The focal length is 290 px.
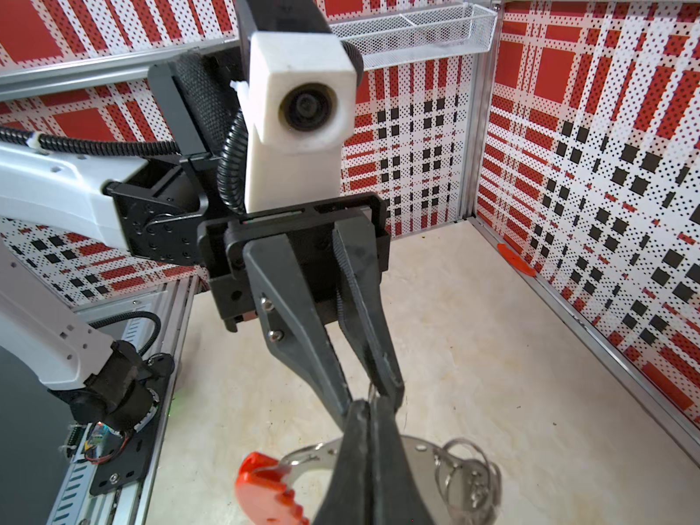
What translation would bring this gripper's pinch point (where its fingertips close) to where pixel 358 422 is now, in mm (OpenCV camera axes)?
(-3, -8, -14)

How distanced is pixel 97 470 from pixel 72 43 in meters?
0.599

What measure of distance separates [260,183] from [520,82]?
61.9 cm

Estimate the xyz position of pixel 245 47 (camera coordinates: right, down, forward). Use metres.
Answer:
(-0.034, -0.067, 0.099)

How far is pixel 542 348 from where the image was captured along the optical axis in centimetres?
49.3

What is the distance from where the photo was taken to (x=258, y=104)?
102 millimetres

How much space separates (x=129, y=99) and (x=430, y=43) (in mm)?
533

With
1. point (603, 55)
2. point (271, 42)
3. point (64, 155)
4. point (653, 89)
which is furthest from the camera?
point (603, 55)

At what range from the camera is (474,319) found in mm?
553

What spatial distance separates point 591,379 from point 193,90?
23.81 inches

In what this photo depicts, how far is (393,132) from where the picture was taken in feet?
2.173

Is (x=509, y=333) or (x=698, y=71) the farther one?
(x=509, y=333)

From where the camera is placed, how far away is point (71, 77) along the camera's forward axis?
1.586 feet

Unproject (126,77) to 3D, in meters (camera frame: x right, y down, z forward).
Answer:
(-0.353, -0.276, 0.490)

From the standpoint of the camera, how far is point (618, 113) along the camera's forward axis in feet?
1.290

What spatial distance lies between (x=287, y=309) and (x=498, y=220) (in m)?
0.740

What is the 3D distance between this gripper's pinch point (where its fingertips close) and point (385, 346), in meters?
0.033

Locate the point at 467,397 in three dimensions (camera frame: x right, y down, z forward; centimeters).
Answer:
(18.6, 19.9, 45.6)

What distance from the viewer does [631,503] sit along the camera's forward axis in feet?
1.112

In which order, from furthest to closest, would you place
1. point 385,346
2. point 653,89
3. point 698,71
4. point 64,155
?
point 653,89 > point 698,71 > point 64,155 > point 385,346

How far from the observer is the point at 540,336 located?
50.7cm

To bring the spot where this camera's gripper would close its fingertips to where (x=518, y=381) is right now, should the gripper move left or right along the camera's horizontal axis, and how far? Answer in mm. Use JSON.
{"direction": "right", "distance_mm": 267}

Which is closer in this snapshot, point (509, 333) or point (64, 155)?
point (64, 155)

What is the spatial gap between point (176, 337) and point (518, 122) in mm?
810

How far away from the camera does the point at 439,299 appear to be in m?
0.599

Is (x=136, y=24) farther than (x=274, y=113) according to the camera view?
Yes

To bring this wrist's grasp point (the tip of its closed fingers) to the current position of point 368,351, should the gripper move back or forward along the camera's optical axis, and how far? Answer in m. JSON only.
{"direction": "forward", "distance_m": 0.045}
